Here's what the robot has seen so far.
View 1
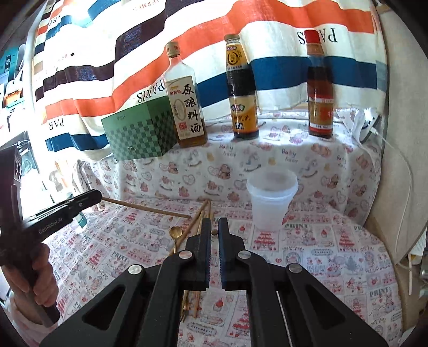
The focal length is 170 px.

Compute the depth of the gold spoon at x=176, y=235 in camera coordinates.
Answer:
323 mm
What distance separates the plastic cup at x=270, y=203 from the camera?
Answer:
266 mm
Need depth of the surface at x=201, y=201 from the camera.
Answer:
435 mm
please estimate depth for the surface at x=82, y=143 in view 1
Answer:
435 mm
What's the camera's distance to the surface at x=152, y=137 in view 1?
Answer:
342 mm
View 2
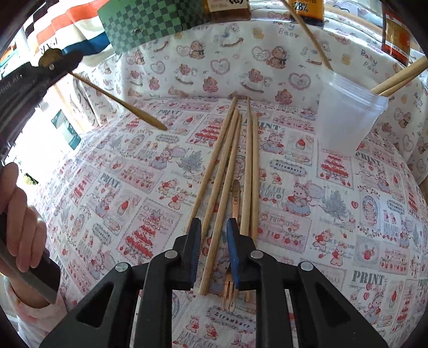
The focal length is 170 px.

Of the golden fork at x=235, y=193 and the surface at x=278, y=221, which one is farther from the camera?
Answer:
the golden fork at x=235, y=193
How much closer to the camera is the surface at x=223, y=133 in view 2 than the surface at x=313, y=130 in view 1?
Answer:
93 mm
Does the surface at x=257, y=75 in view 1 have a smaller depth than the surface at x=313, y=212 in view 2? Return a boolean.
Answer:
false
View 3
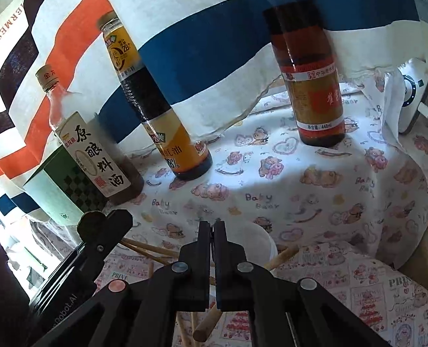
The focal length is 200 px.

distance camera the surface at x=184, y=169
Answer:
267 mm
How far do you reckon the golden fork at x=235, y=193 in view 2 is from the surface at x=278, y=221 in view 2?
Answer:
52 mm
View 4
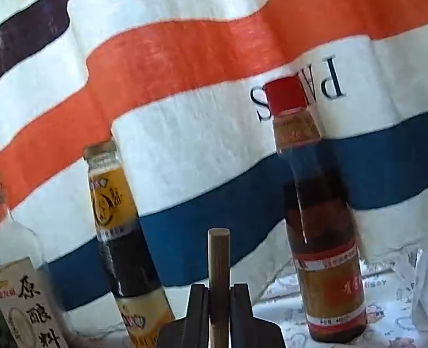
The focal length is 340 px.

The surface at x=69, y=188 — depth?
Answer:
330 mm
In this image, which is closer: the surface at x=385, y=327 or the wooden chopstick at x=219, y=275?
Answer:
the wooden chopstick at x=219, y=275
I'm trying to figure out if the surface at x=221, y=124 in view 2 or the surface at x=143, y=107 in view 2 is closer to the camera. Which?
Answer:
the surface at x=221, y=124 in view 2
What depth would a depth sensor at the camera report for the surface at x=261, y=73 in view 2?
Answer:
211 mm
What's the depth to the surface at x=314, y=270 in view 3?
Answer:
243 mm
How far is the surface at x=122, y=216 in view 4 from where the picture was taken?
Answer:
296 mm
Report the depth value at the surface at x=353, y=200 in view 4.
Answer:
275 mm
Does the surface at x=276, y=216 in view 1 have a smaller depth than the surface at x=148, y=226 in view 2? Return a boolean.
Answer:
false
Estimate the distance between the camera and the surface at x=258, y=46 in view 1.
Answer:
217 mm
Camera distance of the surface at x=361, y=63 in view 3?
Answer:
134 mm
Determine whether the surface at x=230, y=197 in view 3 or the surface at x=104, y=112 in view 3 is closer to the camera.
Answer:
the surface at x=230, y=197 in view 3
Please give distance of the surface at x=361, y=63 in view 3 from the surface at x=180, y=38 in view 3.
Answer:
169 mm
